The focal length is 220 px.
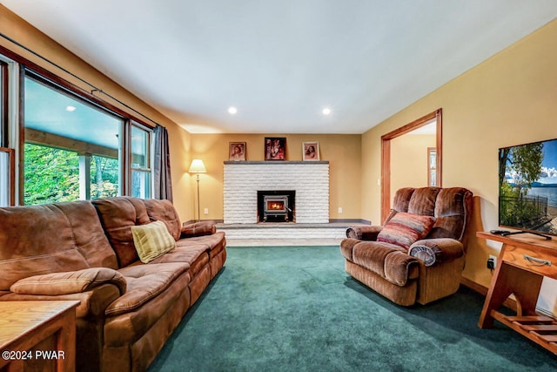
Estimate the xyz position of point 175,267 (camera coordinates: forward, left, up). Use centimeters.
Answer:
(171, 81, -64)

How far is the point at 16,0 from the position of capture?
1.47 m

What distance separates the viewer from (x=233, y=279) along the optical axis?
2598 millimetres

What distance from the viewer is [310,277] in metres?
2.64

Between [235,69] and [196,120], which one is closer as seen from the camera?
[235,69]

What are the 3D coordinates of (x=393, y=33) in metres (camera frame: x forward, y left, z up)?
(1.74, -0.92, 1.21)

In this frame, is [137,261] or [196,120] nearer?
[137,261]

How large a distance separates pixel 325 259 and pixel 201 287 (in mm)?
1858

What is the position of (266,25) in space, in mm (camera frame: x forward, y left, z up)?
(1678, 90, 1227)

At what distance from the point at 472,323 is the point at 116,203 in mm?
3192

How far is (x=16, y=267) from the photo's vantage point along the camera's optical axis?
122 cm

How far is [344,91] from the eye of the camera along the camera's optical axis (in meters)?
2.84

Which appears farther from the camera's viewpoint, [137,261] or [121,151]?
[121,151]

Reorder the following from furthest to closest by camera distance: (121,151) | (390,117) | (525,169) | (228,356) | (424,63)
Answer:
(390,117), (121,151), (424,63), (525,169), (228,356)

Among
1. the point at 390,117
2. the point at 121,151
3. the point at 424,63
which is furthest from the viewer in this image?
the point at 390,117

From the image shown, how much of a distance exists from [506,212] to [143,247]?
3261 millimetres

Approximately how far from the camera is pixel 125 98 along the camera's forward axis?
285cm

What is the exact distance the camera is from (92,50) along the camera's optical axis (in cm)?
200

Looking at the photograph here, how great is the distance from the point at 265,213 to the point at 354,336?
351 cm

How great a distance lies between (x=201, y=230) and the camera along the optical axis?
9.49ft

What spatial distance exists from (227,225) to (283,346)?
3.39 metres

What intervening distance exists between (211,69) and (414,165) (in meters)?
4.42

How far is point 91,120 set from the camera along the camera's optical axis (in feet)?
8.35
